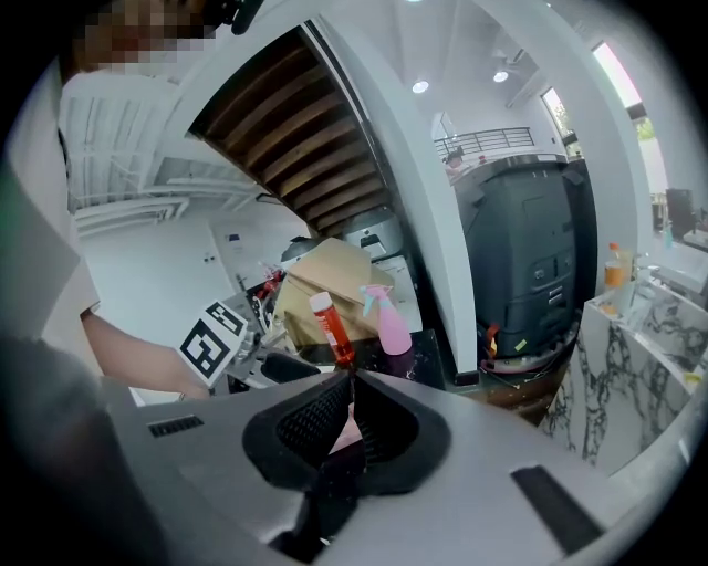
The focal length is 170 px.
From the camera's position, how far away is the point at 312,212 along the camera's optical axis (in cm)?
226.1

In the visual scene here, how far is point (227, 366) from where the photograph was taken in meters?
0.155

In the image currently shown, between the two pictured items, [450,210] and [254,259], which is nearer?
[450,210]

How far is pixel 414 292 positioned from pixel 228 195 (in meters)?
3.055

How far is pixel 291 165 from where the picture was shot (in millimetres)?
1479

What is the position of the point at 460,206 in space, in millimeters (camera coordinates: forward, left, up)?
(672, -506, 381)

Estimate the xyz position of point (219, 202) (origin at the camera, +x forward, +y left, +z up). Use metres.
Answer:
(2.192, 2.297, 1.411)

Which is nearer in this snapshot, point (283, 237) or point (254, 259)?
point (254, 259)

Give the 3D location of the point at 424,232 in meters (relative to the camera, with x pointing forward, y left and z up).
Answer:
(0.943, -0.422, 0.323)

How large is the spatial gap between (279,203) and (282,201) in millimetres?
1671

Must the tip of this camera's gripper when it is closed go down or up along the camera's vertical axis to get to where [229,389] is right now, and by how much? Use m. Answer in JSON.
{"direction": "down", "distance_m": 0.071}

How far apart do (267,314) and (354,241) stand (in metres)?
0.942

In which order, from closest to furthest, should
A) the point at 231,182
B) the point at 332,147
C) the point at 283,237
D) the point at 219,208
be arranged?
1. the point at 332,147
2. the point at 231,182
3. the point at 219,208
4. the point at 283,237

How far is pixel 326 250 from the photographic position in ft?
2.341

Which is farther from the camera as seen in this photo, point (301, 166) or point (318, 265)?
point (301, 166)

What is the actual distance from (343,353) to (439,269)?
593mm

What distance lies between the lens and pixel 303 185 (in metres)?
1.761

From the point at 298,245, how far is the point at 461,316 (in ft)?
4.732

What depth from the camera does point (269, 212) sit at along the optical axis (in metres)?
3.109

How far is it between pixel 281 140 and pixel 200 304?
2211mm

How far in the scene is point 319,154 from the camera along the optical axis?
1.476 m

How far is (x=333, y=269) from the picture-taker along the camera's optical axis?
58.3 centimetres

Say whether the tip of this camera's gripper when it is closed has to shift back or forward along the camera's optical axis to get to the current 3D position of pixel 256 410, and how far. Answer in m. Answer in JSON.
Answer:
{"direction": "back", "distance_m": 0.056}

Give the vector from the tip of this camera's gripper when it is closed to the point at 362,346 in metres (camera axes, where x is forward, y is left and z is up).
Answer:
(0.412, -0.031, -0.144)

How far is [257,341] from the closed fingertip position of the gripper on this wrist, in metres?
0.178

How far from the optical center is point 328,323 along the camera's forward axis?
1.421 ft

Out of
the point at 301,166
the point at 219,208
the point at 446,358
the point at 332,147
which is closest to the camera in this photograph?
the point at 446,358
